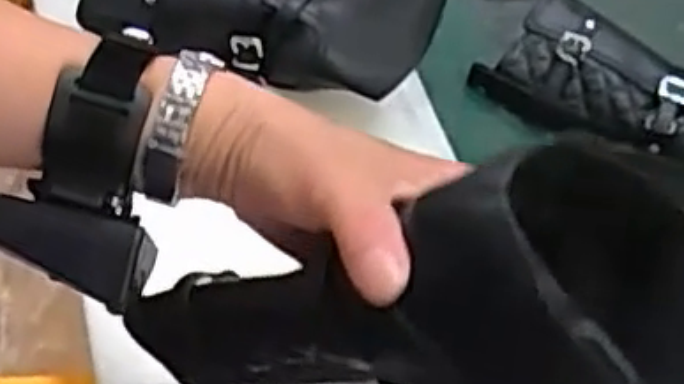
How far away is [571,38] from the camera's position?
0.75 meters

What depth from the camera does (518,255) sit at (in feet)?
0.96

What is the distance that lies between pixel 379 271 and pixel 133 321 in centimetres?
13.5

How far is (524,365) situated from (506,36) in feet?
1.70

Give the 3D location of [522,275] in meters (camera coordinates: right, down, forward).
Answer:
(0.048, 0.022, 0.292)

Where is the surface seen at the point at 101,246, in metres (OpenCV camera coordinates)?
(-0.093, 0.022, 0.390)

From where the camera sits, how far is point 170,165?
1.255 feet

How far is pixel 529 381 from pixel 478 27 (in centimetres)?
52.6

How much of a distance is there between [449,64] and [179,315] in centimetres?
43.9

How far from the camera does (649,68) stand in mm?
743

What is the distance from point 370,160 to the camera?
0.35 metres

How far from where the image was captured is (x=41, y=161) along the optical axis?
15.44 inches

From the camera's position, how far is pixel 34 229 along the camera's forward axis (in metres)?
0.39

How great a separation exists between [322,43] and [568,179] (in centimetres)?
32.3

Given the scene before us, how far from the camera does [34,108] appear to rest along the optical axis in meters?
0.38

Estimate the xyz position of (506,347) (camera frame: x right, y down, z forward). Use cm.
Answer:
(4.4, 4.2, 29.6)

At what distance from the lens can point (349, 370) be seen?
0.35 metres

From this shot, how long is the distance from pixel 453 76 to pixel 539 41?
66mm
